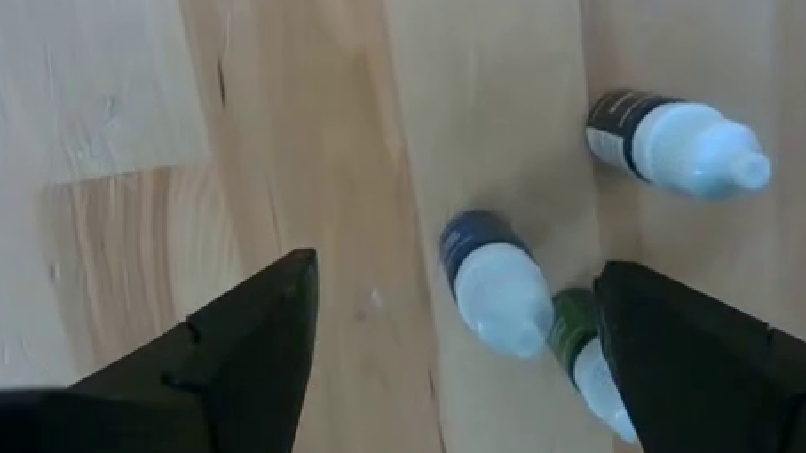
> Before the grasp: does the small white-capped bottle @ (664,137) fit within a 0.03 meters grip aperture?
yes
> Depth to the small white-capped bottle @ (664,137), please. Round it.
0.11 meters
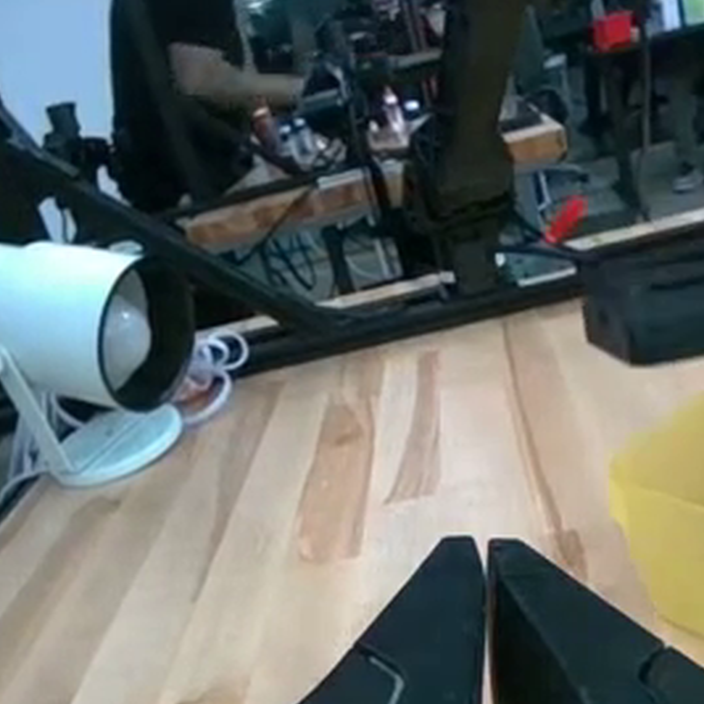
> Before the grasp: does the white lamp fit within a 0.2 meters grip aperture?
yes
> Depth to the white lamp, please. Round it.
0.55 meters
